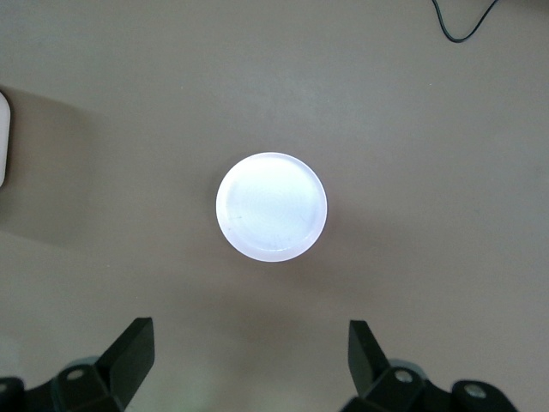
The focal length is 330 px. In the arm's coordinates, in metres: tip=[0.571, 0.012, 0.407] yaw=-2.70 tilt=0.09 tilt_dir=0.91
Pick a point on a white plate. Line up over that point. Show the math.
White plate: at (271, 206)
Where the gripper would land: (286, 205)
Gap right in the image ≈ -0.025 m
Gap up in the image ≈ -0.002 m
Image right, in the arm's axes = (cos(yaw), sin(yaw)) = (cos(-2.70), sin(-2.70)) = (-0.904, -0.427)
Image up, in the arm's axes = (-sin(yaw), cos(yaw)) = (0.427, -0.904)
Move = gap right × image right + gap up × image up = -0.025 × (-0.904, -0.427) + (-0.002) × (0.427, -0.904) = (0.022, 0.012) m
Target = tip + move = (0.571, 0.012) + (0.022, 0.012) = (0.593, 0.024) m
Length of the move = √(0.022² + 0.012²) = 0.025 m
Lined up before the move (within 0.02 m)? 0.025 ≥ 0.02, so no
